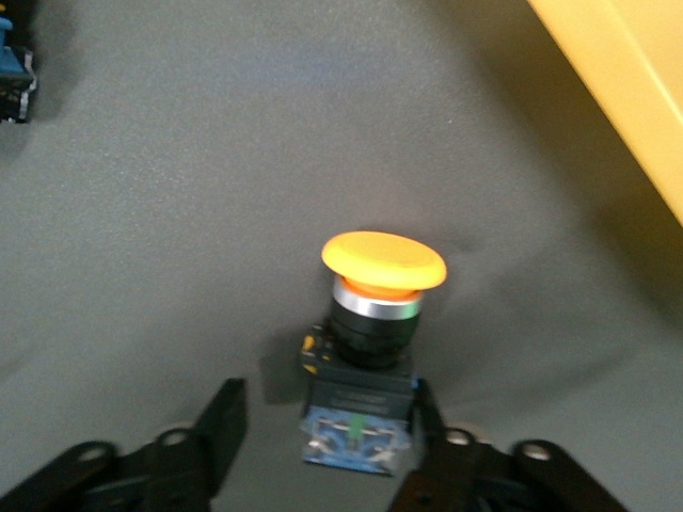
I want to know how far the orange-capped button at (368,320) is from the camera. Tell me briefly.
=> Somewhere near 12.6 centimeters.
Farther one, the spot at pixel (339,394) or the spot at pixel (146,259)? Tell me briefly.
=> The spot at pixel (146,259) is the more distant one.
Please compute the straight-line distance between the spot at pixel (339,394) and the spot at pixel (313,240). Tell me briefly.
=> My estimate is 5.5 centimeters.
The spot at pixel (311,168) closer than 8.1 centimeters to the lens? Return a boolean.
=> False
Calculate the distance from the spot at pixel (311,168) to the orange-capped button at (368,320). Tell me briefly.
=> approx 5.7 centimeters
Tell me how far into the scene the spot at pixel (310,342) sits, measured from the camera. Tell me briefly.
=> Roughly 14.1 centimeters.
